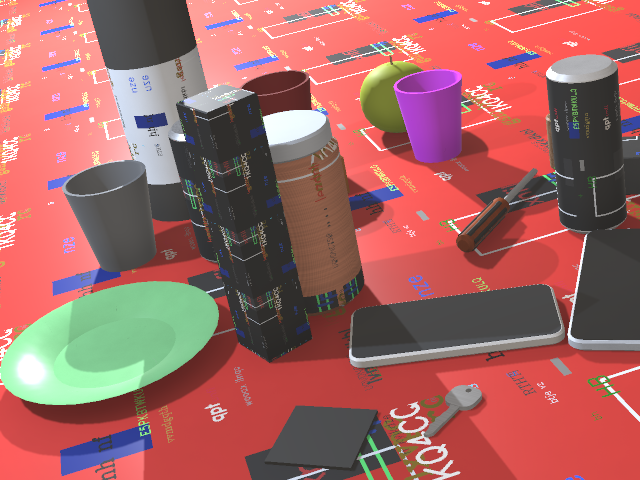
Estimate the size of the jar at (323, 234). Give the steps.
Actual size ≈ 15.3 cm
Edge pixels: (295, 110), (340, 307)
Size in the image = sqrt((340 - 295)^2 + (307 - 110)^2) = 202 px
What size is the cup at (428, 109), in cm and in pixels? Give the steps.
Actual size ≈ 9.3 cm
Edge pixels: (428, 70), (428, 162)
Size in the image = 162 - 70 = 92 px
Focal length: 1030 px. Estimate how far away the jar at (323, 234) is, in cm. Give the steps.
Depth = focal length * actual size / size in the image = 1030 * 15.3 / 202 = 78.0 cm
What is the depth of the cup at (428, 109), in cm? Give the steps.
Depth = focal length * actual size / size in the image = 1030 * 9.3 / 92 = 104.1 cm
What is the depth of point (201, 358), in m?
0.769
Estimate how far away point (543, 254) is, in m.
0.811
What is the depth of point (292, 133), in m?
0.742
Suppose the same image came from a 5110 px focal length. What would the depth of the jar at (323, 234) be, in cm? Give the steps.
Depth = focal length * actual size / size in the image = 5110 * 15.3 / 202 = 387.0 cm
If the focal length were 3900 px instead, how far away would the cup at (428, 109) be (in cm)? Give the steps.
Depth = focal length * actual size / size in the image = 3900 * 9.3 / 92 = 394.2 cm
